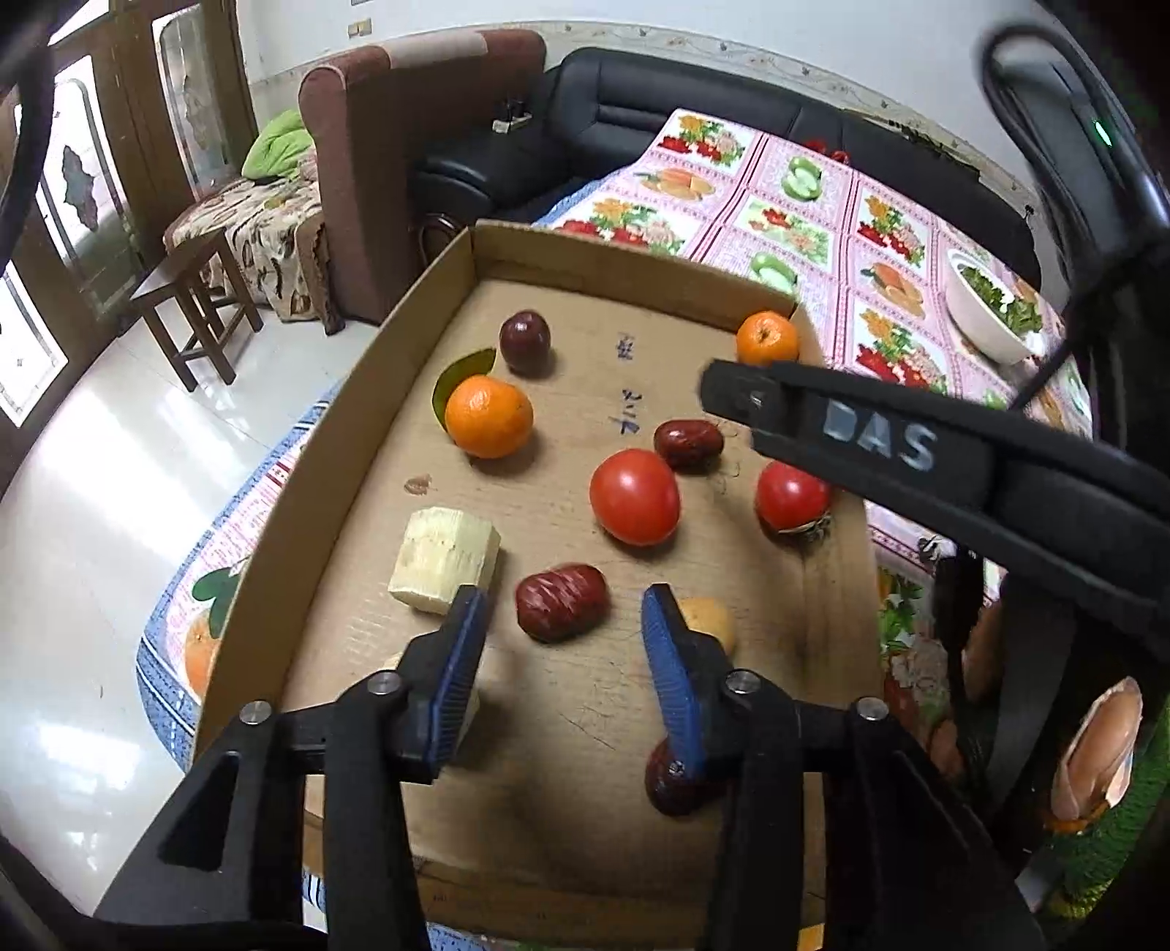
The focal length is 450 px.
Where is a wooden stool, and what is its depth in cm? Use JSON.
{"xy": [194, 308], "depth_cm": 100.3}
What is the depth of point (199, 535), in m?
0.984
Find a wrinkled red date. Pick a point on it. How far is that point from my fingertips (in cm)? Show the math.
Where the fingertips would meet: pixel (562, 598), depth ≈ 13.1 cm
Wrinkled red date: pixel (561, 602), depth ≈ 13.9 cm
Ahead = object depth − fingertip depth = 13.9 − 13.1 = 0.8 cm
Right of the fingertips ≈ 0.0 cm
Down from the fingertips ≈ 0.4 cm
Distance = √(ahead² + right² + down²) = √(0.8² + 0.0² + 0.4²) = 0.9 cm
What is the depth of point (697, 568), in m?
0.167
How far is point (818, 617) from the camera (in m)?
0.154
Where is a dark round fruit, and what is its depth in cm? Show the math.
Pixel: (525, 342)
Opposite edges: (525, 309), (525, 377)
Apparent span = 377 − 309 = 68 px
Actual span ≈ 3.3 cm
Depth = focal length × actual span ÷ apparent span = 450 × 3.3 ÷ 68 = 21.8 cm
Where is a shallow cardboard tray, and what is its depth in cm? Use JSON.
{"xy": [622, 257], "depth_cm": 23.5}
